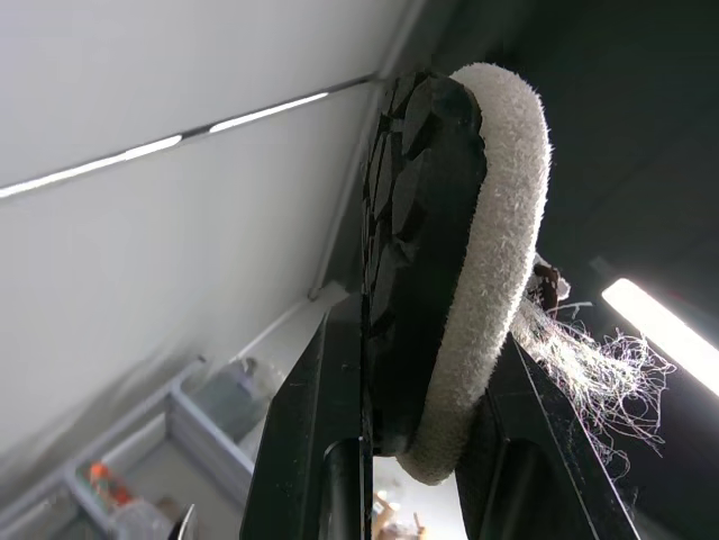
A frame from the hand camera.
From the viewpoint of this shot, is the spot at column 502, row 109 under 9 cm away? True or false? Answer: True
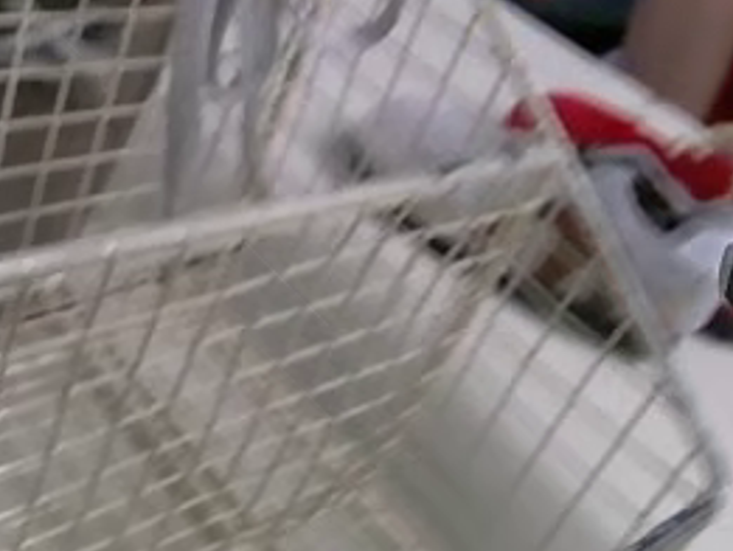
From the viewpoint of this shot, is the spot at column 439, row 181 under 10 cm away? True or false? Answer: False
